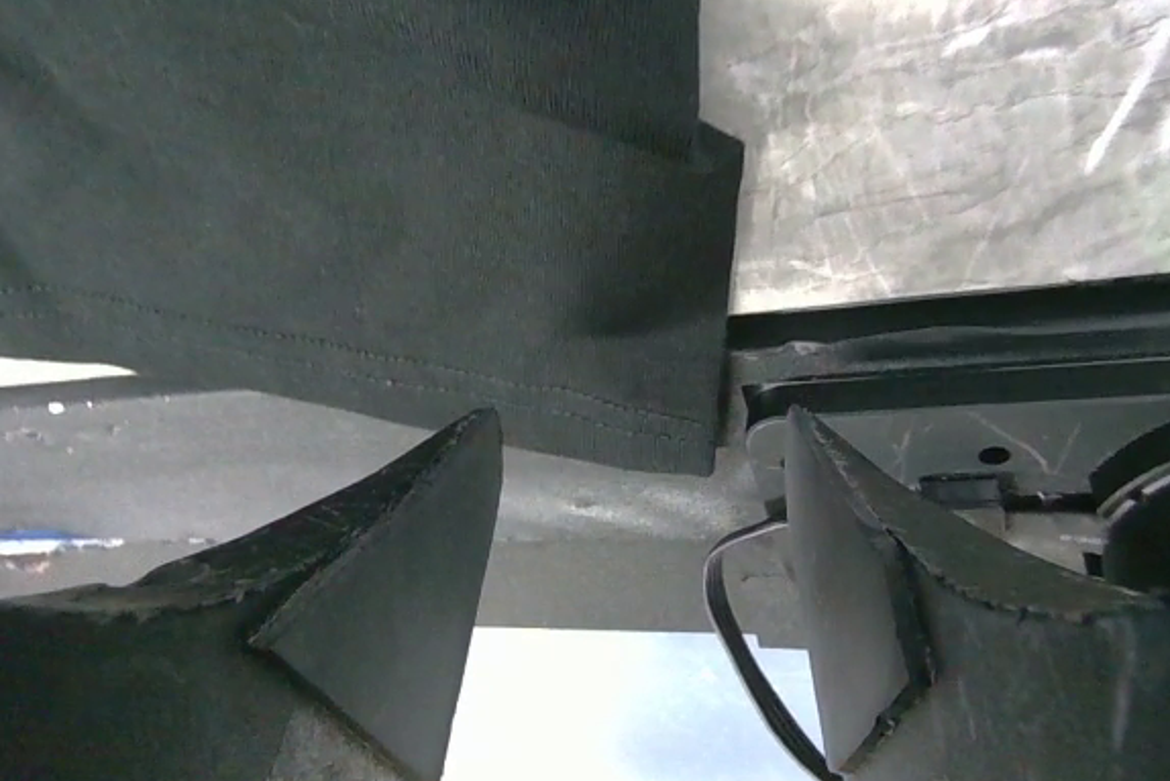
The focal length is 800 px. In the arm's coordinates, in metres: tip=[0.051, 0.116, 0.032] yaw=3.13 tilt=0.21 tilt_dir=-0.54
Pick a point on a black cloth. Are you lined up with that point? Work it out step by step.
Black cloth: at (355, 141)
Spot straight below the gripper: (666, 338)
Error right in the image ≈ -0.057 m
Error up in the image ≈ 0.040 m
Image right, in the arm's axes = (cos(yaw), sin(yaw)) = (cos(3.13), sin(3.13)) = (-1.000, 0.012)
Image up, in the arm's axes = (-sin(yaw), cos(yaw)) = (-0.012, -1.000)
Move = error right · image right + error up · image up = -0.057 · (-1.000, 0.012) + 0.040 · (-0.012, -1.000) = (0.057, -0.041) m
Target = tip + move = (0.051, 0.116) + (0.057, -0.041) = (0.108, 0.075) m
Distance to move = √(0.057² + (-0.041)²) = 0.070 m
Lined up (within 0.02 m)? 0.070 ≥ 0.02, so no
